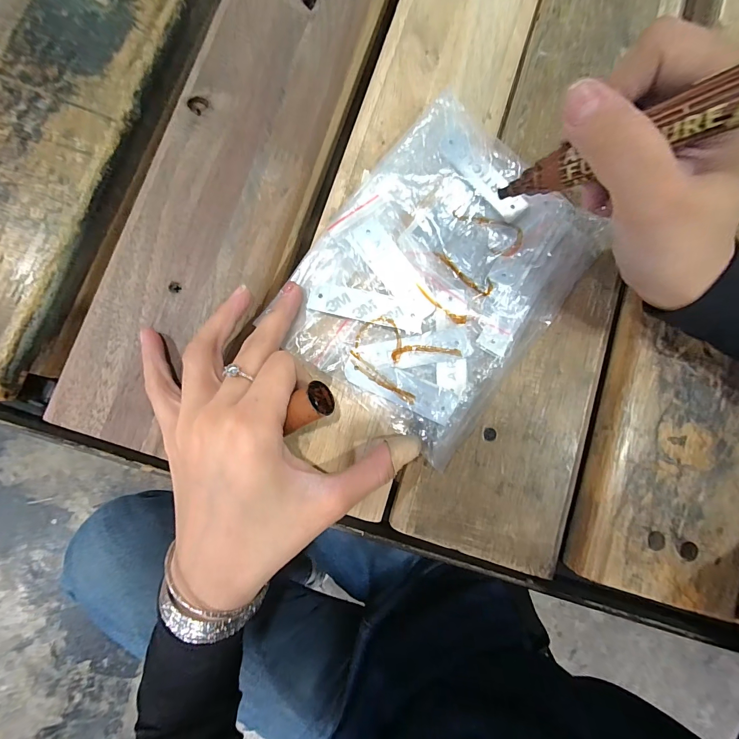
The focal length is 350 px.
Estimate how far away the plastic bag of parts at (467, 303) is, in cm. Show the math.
Endpoints: (522, 164), (352, 390)
Real size: about 16.5 cm
Apparent size = sqrt((522 - 352)^2 + (390 - 164)^2) = 283 px
Depth = focal length * real size / apparent size = 350 * 16.5 / 283 = 20.4 cm
